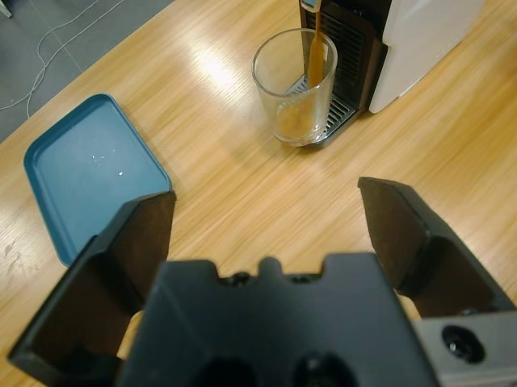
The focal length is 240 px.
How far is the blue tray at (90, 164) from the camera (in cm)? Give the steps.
Physical span ≈ 16.9 cm
Opposite edges: (40, 210), (139, 135)
Span in pixels = √((139 - 40)² + (210 - 135)²) = 124 px
Distance = focal length × physical span / span in pixels = 240 × 16.9 / 124 = 32.7 cm
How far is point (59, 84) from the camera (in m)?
1.577
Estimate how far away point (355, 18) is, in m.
0.184
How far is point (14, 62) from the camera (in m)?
1.768
